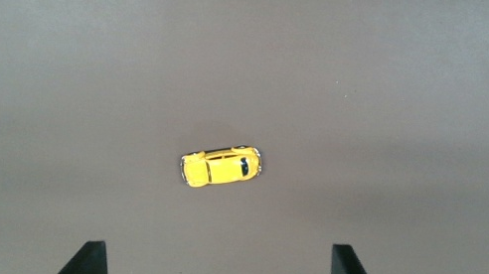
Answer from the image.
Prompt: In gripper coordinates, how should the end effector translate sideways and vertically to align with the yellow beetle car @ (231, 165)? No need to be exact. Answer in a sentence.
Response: The alignment correction needed for the yellow beetle car @ (231, 165) in gripper coordinates is 1 centimetre to the left and 5 centimetres down.

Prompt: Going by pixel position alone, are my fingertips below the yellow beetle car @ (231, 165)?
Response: Yes.

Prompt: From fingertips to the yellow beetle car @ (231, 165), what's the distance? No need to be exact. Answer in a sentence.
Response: From the end effector fingertips to the yellow beetle car @ (231, 165) it is 36 centimetres.

